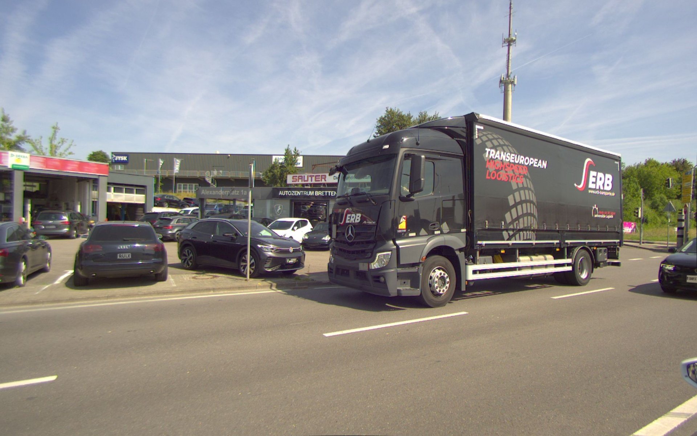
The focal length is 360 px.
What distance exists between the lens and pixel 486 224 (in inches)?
310

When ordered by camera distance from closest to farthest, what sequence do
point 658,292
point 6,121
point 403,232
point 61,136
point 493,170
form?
1. point 403,232
2. point 493,170
3. point 658,292
4. point 6,121
5. point 61,136

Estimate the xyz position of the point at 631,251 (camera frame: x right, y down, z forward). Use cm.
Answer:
(1749, 187, 2226)

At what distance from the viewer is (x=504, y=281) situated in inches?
409

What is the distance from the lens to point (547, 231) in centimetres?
931

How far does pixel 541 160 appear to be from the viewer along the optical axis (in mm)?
9194

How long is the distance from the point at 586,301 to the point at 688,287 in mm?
4178

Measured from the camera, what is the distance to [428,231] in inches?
277

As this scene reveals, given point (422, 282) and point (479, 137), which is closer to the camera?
point (422, 282)

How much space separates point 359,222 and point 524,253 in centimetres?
446

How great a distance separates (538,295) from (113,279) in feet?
33.2

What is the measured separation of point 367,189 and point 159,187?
2977 inches

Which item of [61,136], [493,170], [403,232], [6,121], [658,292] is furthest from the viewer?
[61,136]

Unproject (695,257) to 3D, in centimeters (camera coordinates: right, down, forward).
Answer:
(819, 85, 850)

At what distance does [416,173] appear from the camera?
278 inches

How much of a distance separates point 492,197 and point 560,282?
13.7ft

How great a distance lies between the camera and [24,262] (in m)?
8.42

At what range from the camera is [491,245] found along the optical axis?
806 centimetres

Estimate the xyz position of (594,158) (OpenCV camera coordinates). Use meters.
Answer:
(7.36, -1.81, 10.80)

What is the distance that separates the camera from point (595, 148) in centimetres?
1070

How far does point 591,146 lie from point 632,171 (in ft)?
293

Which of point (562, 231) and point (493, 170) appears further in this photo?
point (562, 231)

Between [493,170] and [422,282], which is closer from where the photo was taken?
[422,282]
